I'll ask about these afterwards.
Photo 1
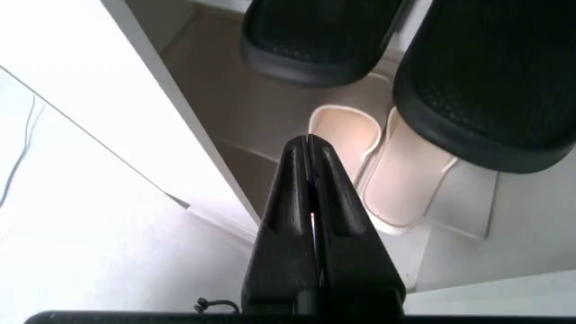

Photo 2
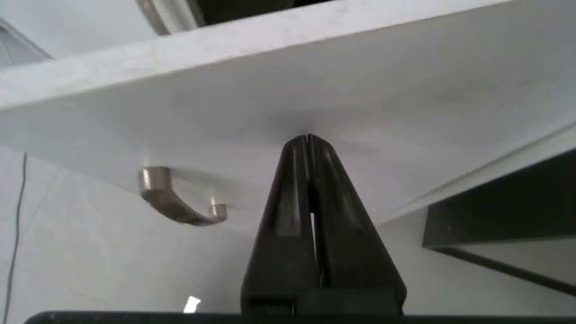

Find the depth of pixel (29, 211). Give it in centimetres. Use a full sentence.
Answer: Seen from the camera, pixel (29, 211) lies at a depth of 99.9 centimetres.
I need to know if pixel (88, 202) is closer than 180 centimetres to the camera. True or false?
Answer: true
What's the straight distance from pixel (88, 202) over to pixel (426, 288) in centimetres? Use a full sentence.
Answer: Pixel (88, 202) and pixel (426, 288) sit about 109.4 centimetres from each other.
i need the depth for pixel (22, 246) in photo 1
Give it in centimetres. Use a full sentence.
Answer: The distance from the camera to pixel (22, 246) in photo 1 is 85.7 centimetres.
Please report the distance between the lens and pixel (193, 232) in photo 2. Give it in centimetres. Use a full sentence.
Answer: Pixel (193, 232) in photo 2 appears at a camera distance of 92.8 centimetres.
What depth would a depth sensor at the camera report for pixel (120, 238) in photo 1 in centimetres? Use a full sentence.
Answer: Along the camera's viewing axis, pixel (120, 238) in photo 1 is 80.5 centimetres out.
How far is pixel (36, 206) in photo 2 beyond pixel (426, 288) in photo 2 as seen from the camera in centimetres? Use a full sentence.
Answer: The range offset of pixel (36, 206) in photo 2 beyond pixel (426, 288) in photo 2 is 17.7 centimetres.
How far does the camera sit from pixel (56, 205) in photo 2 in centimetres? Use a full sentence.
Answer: Pixel (56, 205) in photo 2 sits 99.2 centimetres from the camera.
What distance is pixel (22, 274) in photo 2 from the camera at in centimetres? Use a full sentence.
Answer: Pixel (22, 274) in photo 2 appears at a camera distance of 95.5 centimetres.
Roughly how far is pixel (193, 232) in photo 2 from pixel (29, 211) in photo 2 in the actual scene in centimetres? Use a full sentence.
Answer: The distance from pixel (193, 232) in photo 2 to pixel (29, 211) in photo 2 is 59.2 centimetres.
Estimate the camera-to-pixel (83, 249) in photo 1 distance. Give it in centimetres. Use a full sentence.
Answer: In camera coordinates, pixel (83, 249) in photo 1 has a depth of 81.7 centimetres.
